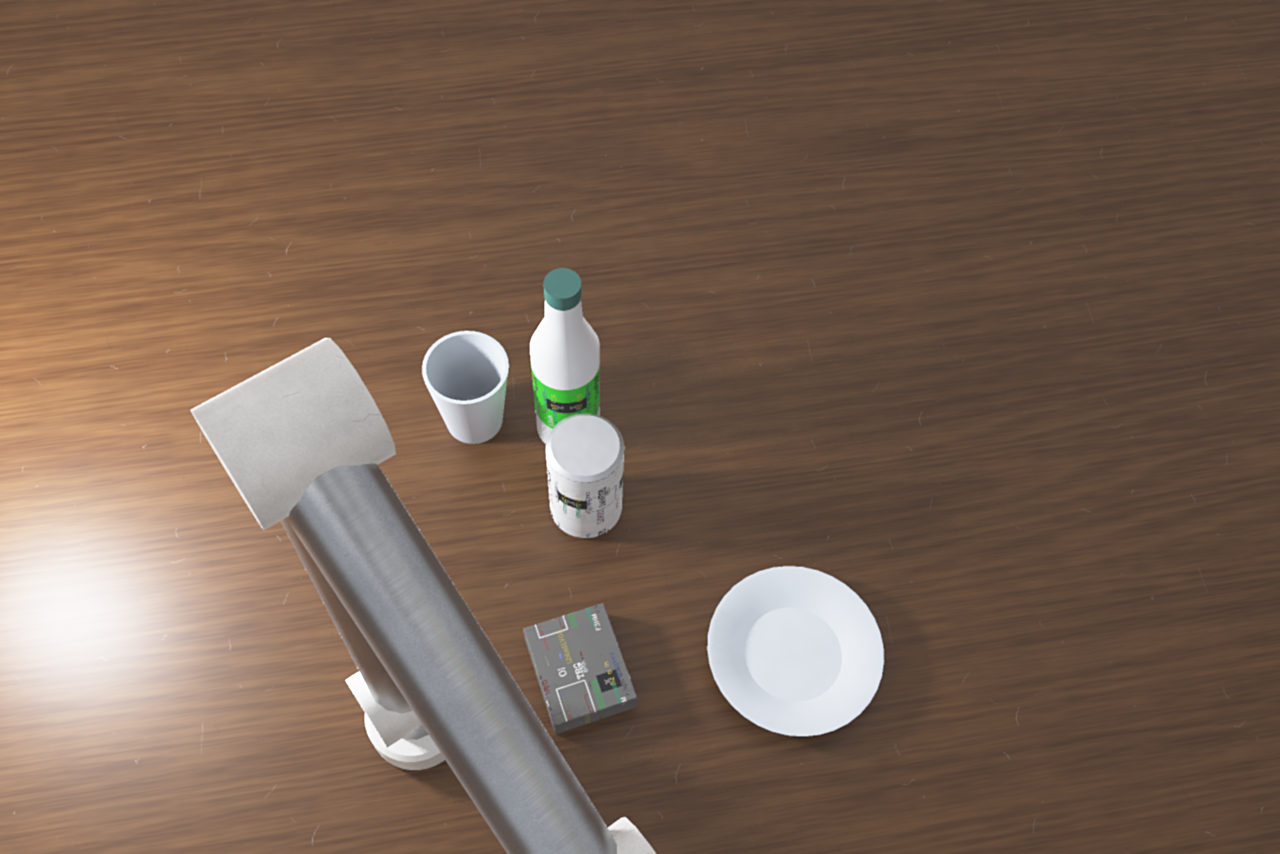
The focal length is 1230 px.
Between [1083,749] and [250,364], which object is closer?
[1083,749]

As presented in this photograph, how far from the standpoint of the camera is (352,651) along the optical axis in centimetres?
79.1

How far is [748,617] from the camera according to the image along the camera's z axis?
1.084 metres

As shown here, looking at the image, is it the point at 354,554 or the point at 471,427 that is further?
the point at 471,427

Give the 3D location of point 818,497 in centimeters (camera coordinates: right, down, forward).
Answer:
(16.7, 6.6, 115.2)

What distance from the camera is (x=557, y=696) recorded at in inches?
40.29

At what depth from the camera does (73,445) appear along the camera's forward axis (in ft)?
3.787

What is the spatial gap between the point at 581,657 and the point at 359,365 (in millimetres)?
380

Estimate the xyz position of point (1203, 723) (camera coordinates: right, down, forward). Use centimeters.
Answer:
(48.5, 25.5, 105.8)

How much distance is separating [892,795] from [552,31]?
3.046 ft

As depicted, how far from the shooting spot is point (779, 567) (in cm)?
109.7

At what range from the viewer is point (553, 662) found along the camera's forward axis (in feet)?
3.404

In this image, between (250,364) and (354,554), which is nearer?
(354,554)

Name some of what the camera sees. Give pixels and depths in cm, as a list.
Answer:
- can (585,474): 102.0 cm
- plate (795,651): 107.4 cm

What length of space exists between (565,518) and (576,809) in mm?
521

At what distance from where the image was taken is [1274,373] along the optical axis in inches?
48.65

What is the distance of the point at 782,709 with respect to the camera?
104.3cm

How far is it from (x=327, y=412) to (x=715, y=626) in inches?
23.92
